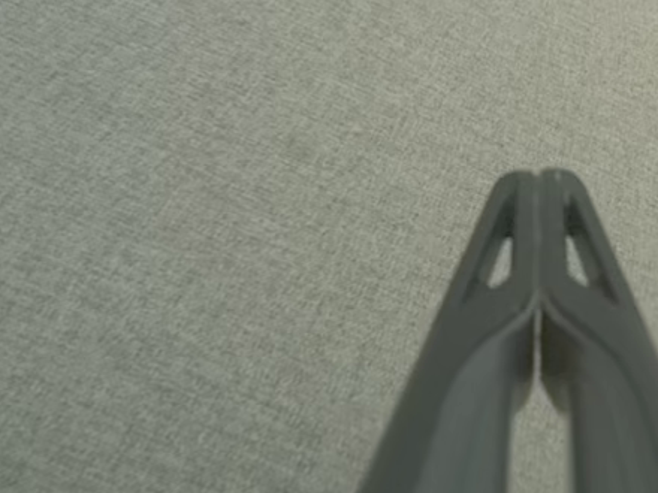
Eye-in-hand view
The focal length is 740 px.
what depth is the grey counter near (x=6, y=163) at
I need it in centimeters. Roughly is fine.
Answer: The grey counter near (x=6, y=163) sits about 19 cm away.
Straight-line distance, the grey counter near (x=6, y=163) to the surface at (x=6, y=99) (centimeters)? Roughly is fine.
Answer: That's roughly 2 cm.
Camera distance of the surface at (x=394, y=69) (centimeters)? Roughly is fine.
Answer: Roughly 23 cm.
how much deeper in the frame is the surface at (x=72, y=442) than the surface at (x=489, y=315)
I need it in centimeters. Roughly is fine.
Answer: 9 cm behind.
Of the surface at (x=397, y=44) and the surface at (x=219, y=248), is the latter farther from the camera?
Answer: no
